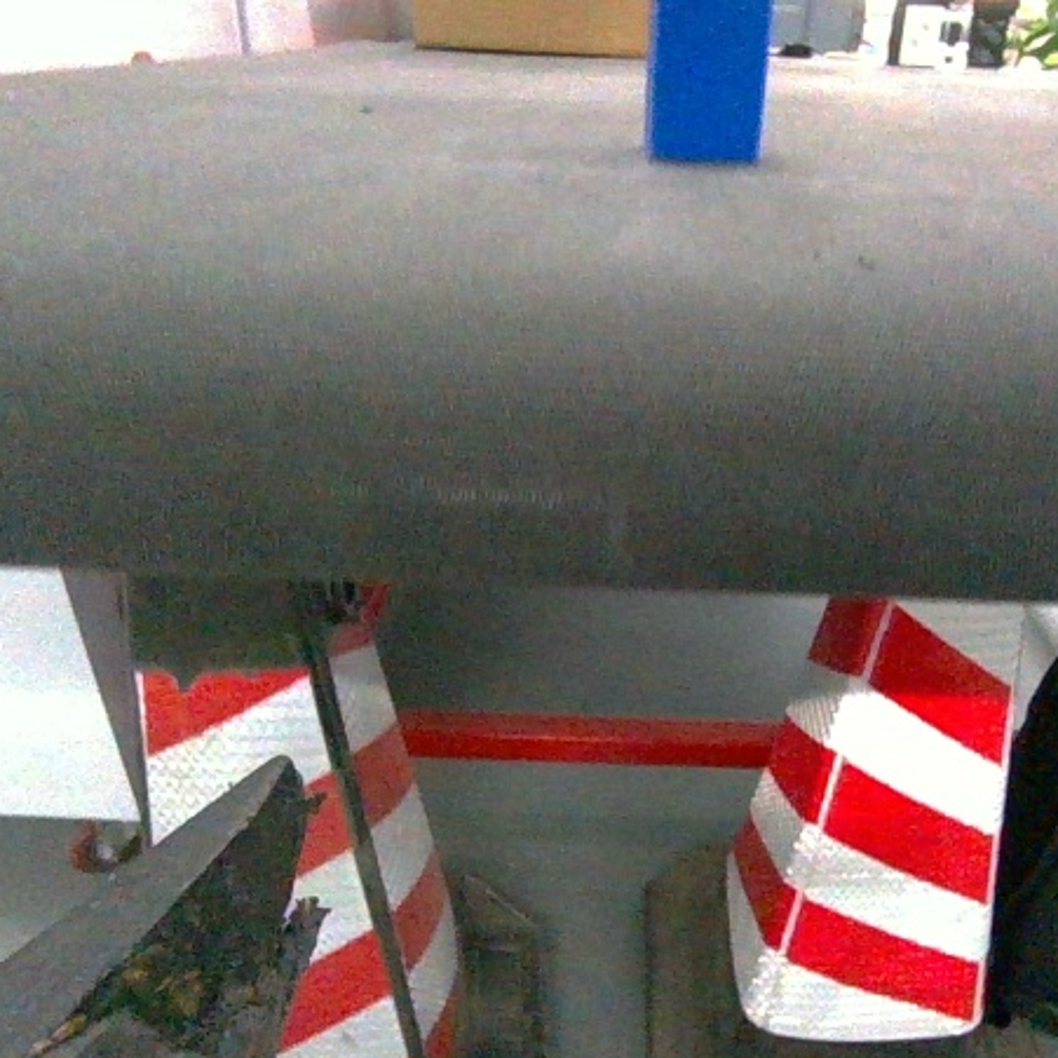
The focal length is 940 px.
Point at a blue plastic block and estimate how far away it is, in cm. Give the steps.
Pixel: (709, 80)
Edge pixels: (647, 76), (766, 84)
Size in the image = sqrt((766 - 647)^2 + (84 - 76)^2) = 119 px
Real size: about 4.7 cm
Distance from the camera = focal length * real size / size in the image = 940 * 4.7 / 119 = 37.1 cm
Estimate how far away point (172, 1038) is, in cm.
7.4
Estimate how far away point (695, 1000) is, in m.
0.88
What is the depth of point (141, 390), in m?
0.23
